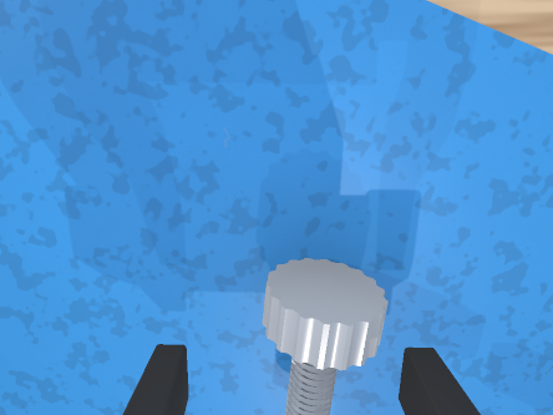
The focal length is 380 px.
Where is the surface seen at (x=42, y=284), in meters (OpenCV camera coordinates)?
(-0.089, 0.029, 0.146)

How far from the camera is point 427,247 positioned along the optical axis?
0.471ft

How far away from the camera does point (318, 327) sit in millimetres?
110

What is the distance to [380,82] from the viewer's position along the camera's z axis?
0.123 metres

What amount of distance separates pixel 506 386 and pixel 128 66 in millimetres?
189

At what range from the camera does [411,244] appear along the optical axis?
0.143 metres

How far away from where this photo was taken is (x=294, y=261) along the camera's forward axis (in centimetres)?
14.0

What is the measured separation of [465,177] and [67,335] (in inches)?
6.37

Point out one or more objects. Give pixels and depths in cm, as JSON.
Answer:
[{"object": "bolt", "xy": [323, 334], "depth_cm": 11.0}]

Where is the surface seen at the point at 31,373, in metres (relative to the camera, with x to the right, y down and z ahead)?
(-0.101, 0.068, 0.160)

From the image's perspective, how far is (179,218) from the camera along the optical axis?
0.452ft

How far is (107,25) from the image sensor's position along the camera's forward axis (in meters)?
0.114

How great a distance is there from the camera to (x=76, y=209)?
13.6 cm
